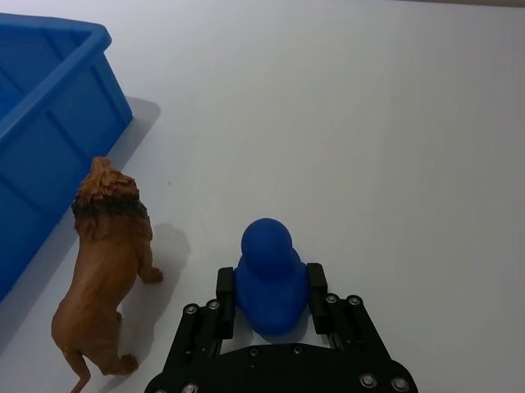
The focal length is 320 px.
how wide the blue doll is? Approx. 3.5 centimetres
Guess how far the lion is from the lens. Approx. 14.2 centimetres
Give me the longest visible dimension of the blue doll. Approx. 5.6 centimetres
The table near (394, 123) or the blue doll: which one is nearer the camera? The blue doll
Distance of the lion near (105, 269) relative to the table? Approx. 21.9 centimetres
